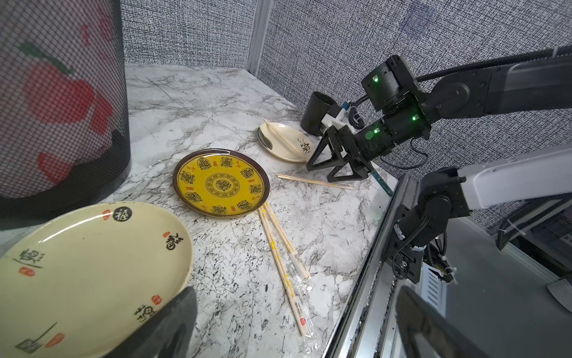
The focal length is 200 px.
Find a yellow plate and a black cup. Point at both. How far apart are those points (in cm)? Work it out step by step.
Yellow plate: pixel (221, 183), depth ≈ 33.0 cm
Black cup: pixel (320, 102), depth ≈ 54.4 cm
Gap across the image ≈ 28.2 cm
Depth gap = 54.4 - 33.0 = 21.4 cm
Straight-line distance = √(gap across the image² + depth gap²) = √(28.2² + 21.4²) = 35.4 cm
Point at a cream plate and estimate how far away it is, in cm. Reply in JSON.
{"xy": [92, 274], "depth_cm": 19.3}
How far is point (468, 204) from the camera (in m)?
0.296
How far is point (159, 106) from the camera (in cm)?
41.5
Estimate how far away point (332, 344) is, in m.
0.233
